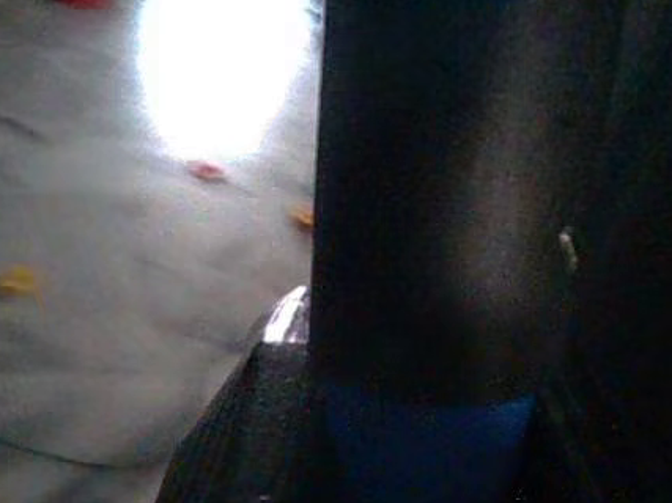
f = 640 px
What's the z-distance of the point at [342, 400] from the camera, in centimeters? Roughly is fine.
Approx. 6 cm
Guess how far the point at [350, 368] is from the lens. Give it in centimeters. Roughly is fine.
Approx. 6 cm
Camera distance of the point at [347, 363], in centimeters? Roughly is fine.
Approx. 6 cm
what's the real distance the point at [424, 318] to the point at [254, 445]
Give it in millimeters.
Approx. 20 mm
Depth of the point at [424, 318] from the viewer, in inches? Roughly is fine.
Approx. 2 in
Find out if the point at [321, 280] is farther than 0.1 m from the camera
Nope
